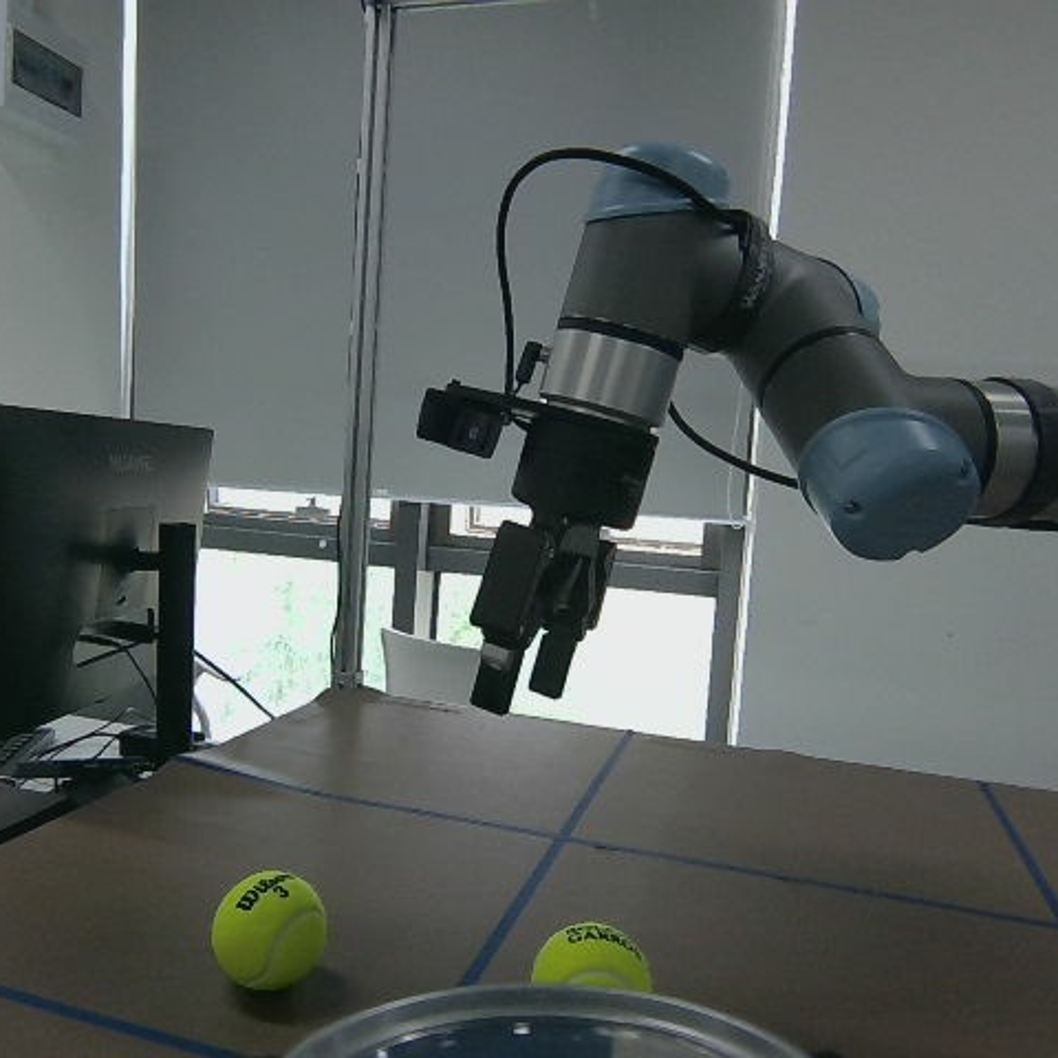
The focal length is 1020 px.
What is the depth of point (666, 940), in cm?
71.7
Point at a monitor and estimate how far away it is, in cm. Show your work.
Location: (71, 494)
Edges: (62, 715), (94, 415)
Size in the image = √((94 − 62)² + (715 − 415)²) = 302 px
Physical size ≈ 31.2 cm
Depth = focal length × physical size ÷ size in the image = 1020 × 31.2 ÷ 302 = 105.4 cm
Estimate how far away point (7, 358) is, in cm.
248.3
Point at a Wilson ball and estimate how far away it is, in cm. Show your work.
Location: (272, 920)
Edges: (212, 931), (325, 931)
Size in the image = 325 − 212 = 113 px
Physical size ≈ 6.6 cm
Depth = focal length × physical size ÷ size in the image = 1020 × 6.6 ÷ 113 = 59.6 cm
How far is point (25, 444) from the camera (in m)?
0.934
